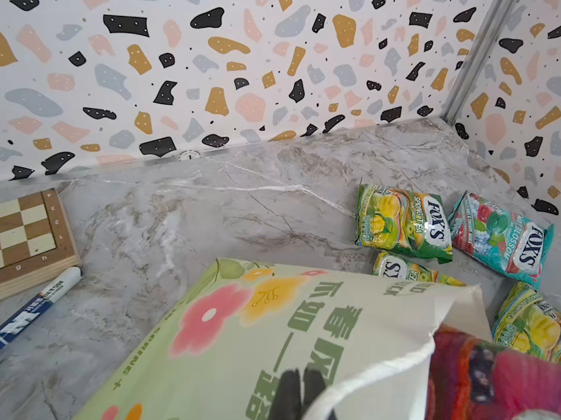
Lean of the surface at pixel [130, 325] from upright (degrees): 90
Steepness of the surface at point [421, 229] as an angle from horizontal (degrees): 18
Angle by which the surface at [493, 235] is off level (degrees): 13
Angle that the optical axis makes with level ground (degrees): 48
